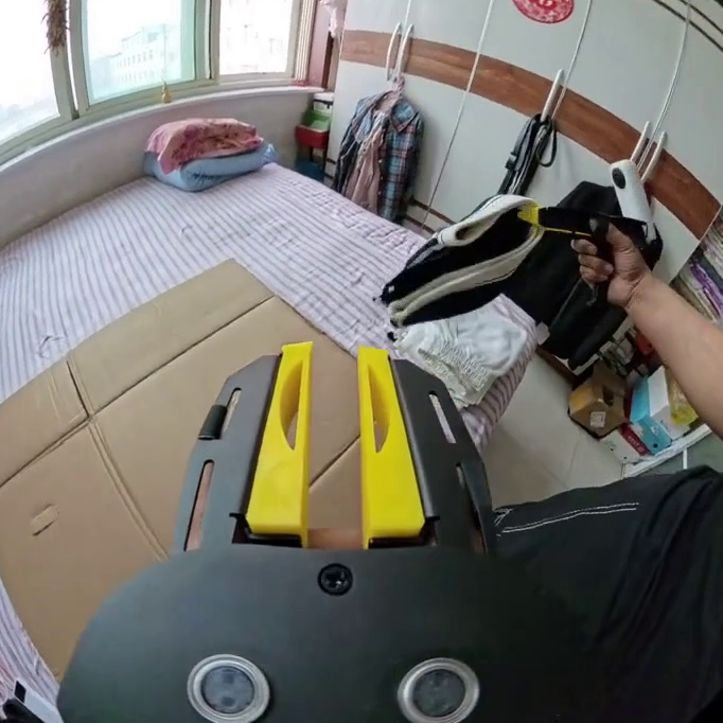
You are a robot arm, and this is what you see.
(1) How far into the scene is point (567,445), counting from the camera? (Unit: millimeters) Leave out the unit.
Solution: 1995
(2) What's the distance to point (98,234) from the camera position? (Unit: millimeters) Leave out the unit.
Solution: 1189
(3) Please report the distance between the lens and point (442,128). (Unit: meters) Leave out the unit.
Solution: 1.864
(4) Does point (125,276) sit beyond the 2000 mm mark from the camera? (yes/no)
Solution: no
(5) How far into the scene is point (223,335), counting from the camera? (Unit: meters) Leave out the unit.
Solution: 0.907
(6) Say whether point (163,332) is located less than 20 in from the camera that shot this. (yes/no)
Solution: no
